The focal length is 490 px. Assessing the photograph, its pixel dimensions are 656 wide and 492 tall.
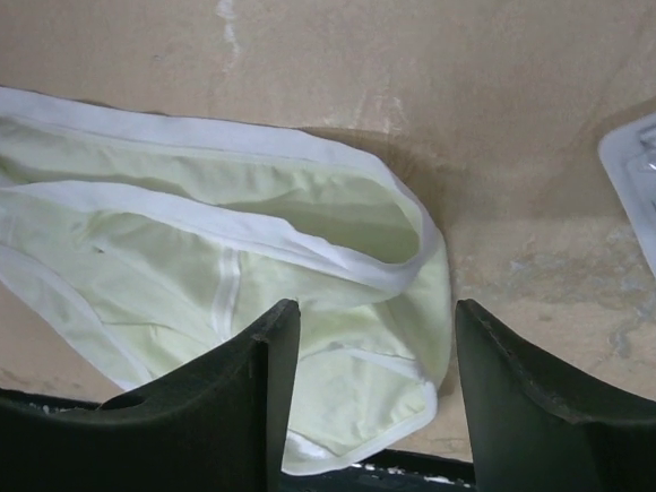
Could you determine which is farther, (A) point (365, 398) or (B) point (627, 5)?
(A) point (365, 398)

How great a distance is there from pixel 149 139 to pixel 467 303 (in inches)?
5.67

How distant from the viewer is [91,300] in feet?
0.96

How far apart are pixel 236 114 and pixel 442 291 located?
103 mm

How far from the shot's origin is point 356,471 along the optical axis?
299 millimetres

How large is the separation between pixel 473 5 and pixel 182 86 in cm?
10.8

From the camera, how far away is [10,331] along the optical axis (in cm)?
36.5

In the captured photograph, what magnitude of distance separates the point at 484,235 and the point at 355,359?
10.0 cm

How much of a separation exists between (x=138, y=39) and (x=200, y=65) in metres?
0.02

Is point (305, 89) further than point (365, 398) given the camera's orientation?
No

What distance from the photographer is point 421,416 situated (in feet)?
0.79

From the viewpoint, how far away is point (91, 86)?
204 millimetres

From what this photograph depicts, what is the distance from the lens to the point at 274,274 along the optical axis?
7.80 inches

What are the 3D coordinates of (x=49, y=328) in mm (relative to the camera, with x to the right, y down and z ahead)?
(-181, 54, 340)

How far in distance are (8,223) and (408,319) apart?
0.713 ft

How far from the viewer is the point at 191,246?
219mm

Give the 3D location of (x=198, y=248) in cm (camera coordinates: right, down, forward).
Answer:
(-5.4, 0.1, 21.7)

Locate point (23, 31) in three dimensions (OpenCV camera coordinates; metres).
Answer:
(-0.115, -0.081, 0.201)

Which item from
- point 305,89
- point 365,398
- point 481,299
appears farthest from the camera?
point 365,398

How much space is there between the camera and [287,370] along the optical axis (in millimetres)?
130

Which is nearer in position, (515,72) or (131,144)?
(515,72)

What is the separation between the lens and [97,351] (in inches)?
12.61

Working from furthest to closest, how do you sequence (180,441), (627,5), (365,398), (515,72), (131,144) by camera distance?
(365,398) → (131,144) → (515,72) → (627,5) → (180,441)
